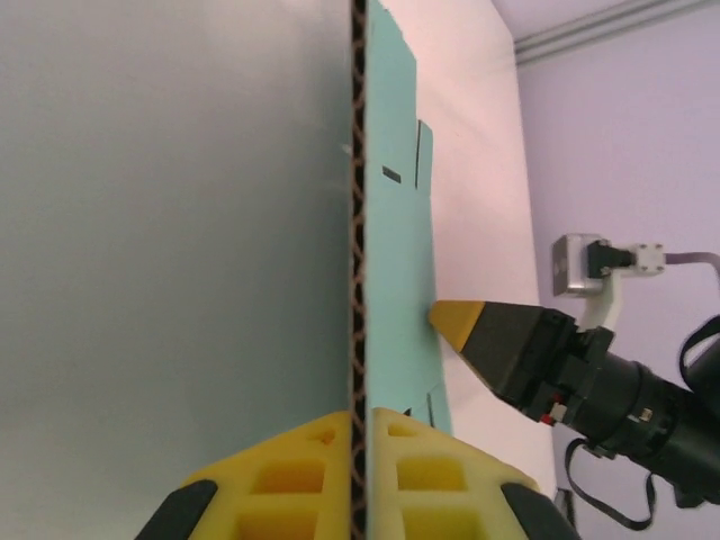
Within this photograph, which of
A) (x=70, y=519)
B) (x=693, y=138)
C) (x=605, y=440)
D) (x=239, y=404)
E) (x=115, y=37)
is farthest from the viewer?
(x=693, y=138)

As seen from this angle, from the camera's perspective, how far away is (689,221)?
1.937ft

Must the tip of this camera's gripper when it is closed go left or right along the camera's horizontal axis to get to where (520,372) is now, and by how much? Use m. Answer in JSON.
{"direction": "right", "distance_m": 0.087}

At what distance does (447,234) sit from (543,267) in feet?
1.27

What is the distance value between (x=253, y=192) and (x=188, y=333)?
0.216ft

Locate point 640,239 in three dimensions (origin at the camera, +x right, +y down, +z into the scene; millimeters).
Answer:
(405, -44, 623)

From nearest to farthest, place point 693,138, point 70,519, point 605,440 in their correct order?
1. point 70,519
2. point 605,440
3. point 693,138

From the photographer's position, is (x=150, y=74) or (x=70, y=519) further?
(x=150, y=74)

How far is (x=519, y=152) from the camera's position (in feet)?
2.14

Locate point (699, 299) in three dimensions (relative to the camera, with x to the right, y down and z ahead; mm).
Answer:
(459, 40, 583)

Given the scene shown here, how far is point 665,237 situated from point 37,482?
71.7cm

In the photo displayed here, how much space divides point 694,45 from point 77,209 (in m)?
0.77

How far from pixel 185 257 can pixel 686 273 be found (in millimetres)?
671

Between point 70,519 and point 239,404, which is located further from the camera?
point 239,404

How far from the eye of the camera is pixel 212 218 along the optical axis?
168mm

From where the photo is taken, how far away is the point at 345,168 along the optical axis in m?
0.25

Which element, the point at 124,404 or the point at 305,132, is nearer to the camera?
the point at 124,404

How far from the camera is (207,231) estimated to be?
16.5 centimetres

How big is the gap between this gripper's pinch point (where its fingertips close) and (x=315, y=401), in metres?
0.12

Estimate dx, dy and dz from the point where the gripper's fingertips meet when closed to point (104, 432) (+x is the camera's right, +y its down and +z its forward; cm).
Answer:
(-7.6, 1.3, 3.5)

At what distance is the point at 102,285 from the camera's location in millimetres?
131

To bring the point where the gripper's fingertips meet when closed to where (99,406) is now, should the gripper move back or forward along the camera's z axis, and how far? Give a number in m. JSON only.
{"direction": "forward", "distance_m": 0.034}

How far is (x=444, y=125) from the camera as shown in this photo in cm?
39.4

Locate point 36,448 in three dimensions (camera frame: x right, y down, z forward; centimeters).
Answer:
(-8.3, 4.6, 11.3)

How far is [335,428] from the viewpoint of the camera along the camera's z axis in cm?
8.3

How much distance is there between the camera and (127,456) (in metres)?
0.13

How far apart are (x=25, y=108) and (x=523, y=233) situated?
61.7 cm
